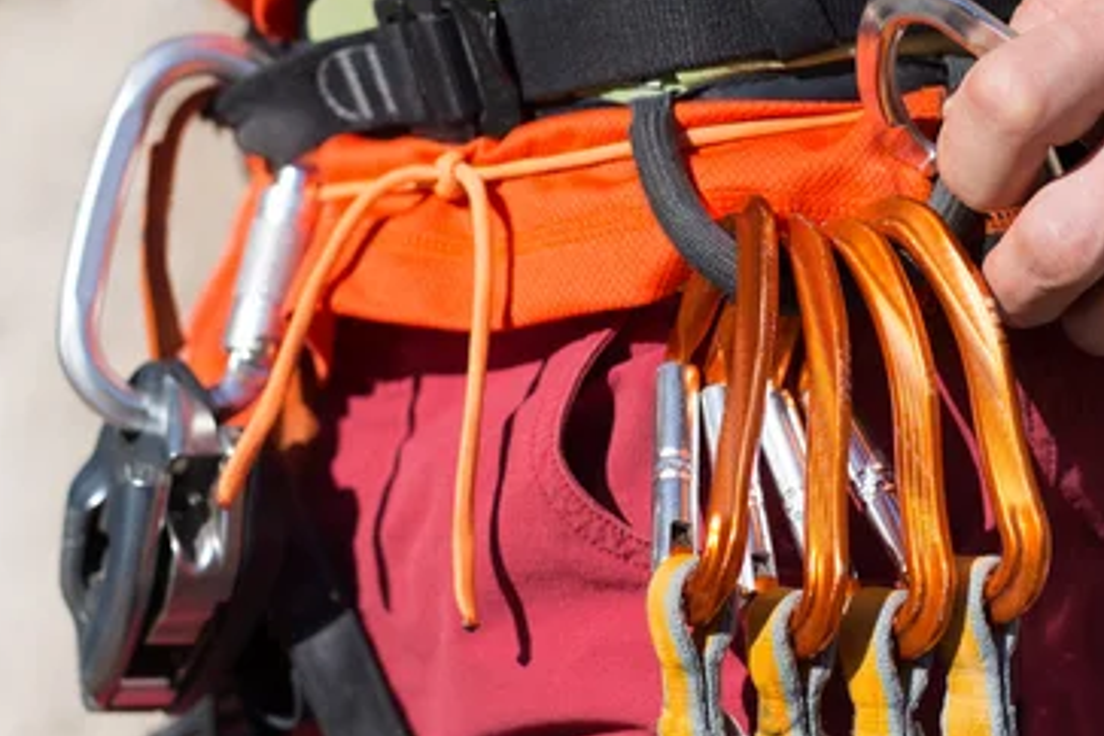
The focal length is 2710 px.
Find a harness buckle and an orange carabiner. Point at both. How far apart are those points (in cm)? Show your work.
Harness buckle: pixel (451, 53), depth ≈ 68.4 cm
Orange carabiner: pixel (822, 442), depth ≈ 62.2 cm
Difference in the image plane ≈ 13.3 cm
Depth difference = 68.4 - 62.2 = 6.2 cm
Distance = √(difference in the image plane² + depth difference²) = √(13.3² + 6.2²) = 14.7 cm
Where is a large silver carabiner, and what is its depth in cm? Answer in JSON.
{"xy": [107, 217], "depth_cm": 73.0}
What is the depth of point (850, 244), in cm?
64.4
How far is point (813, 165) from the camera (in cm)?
66.6
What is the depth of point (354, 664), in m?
0.72
